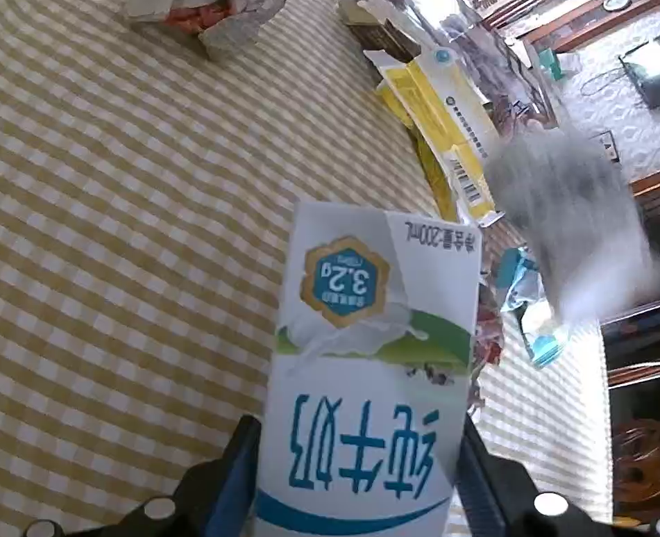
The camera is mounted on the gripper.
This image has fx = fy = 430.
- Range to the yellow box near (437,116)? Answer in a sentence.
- The depth of the yellow box near (437,116) is 24.9 centimeters.
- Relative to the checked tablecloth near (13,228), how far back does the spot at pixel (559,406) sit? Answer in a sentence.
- How much farther the spot at pixel (559,406) is than the checked tablecloth near (13,228) from the camera: 18.8 centimeters.
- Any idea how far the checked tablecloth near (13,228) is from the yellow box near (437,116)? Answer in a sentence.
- The real-world distance between the checked tablecloth near (13,228) and the yellow box near (437,116) is approximately 23.2 centimeters.
